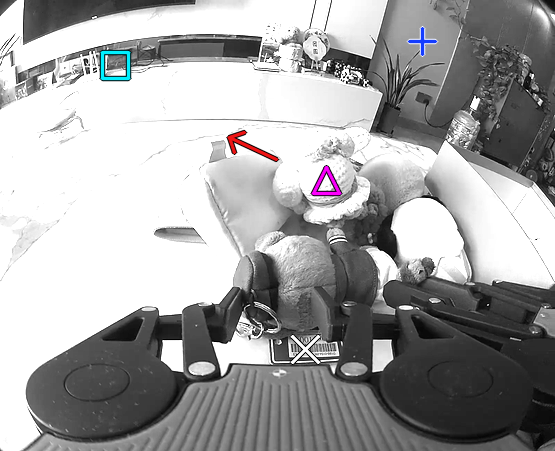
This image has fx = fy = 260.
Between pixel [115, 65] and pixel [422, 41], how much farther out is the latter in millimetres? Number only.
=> 244
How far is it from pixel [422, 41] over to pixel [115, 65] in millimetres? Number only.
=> 2121
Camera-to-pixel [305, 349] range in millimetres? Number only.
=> 181
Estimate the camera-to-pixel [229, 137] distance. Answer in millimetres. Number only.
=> 386
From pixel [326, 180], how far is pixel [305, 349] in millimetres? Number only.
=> 130
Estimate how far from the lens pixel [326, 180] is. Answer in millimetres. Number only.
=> 197
